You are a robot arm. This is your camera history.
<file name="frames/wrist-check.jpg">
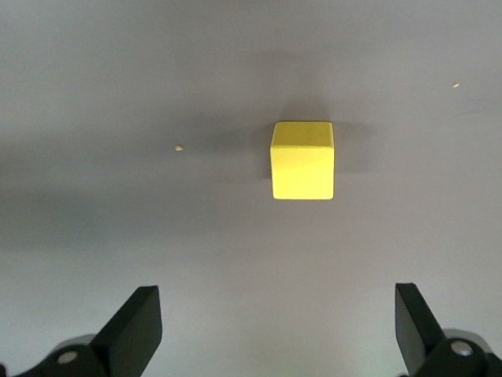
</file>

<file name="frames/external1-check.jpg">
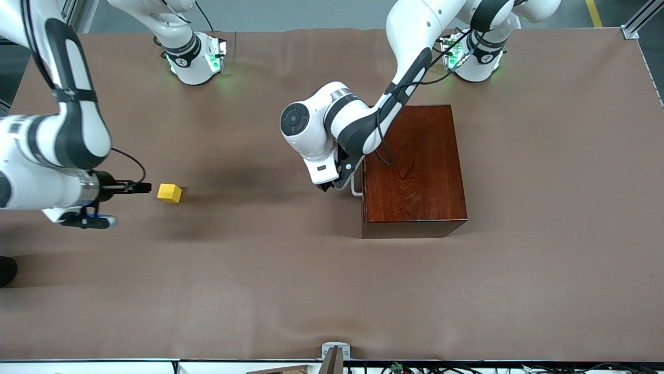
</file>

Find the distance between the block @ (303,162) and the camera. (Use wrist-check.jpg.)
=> 31 cm
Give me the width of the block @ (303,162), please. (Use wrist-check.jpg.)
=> 5 cm
